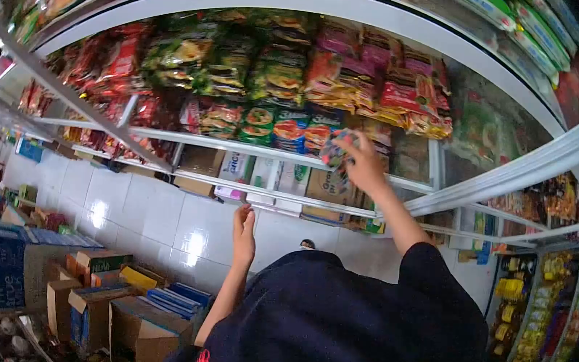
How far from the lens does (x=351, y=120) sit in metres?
0.796

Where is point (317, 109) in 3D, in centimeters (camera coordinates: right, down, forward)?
(9.2, -22.9, 69.1)

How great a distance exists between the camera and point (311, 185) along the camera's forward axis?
39.52 inches

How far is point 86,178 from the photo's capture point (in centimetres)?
127.0

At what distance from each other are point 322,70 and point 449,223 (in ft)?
3.520

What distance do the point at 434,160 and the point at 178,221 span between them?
54.03 inches

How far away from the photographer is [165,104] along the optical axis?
0.754 meters

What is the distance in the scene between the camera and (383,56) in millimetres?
421

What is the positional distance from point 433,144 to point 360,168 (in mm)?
273

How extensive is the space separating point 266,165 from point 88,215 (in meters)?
1.492

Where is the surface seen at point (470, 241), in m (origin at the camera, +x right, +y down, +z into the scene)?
(1.130, 0.362, 1.003)

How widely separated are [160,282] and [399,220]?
1.160 metres

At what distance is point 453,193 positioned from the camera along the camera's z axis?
1.334ft

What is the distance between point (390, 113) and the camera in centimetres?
47.1

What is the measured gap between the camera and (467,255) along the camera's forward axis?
1.171 m

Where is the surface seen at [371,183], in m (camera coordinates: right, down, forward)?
(0.153, 0.005, 0.396)

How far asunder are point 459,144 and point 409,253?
0.325 m

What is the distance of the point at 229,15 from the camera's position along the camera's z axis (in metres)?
0.371
